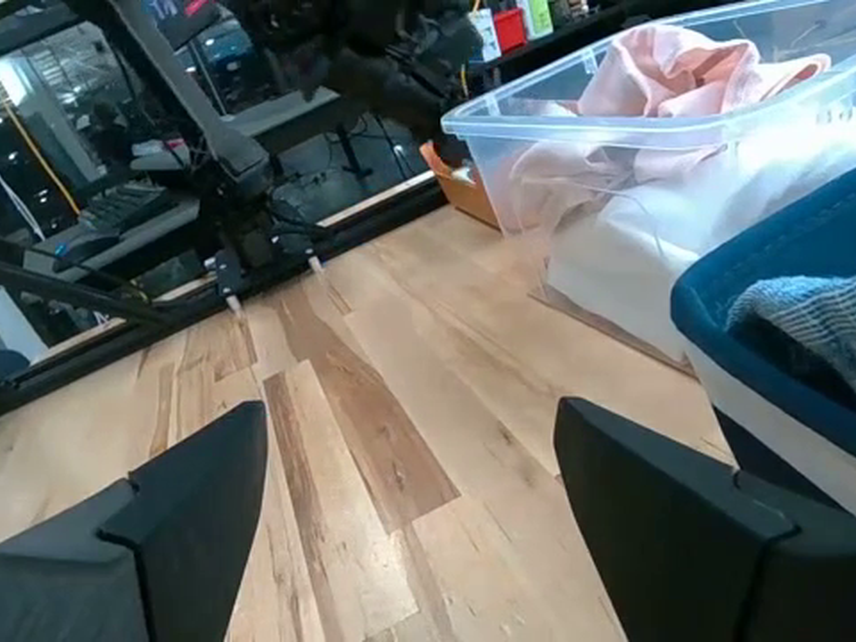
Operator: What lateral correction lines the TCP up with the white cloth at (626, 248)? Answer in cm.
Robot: right: 12.9cm
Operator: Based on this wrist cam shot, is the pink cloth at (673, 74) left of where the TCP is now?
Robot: no
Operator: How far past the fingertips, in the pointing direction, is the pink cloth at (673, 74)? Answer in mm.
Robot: 280mm
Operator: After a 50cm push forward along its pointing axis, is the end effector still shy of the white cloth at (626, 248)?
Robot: no
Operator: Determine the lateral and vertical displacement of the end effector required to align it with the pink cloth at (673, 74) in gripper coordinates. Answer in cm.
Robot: right: 17.3cm, up: 7.3cm
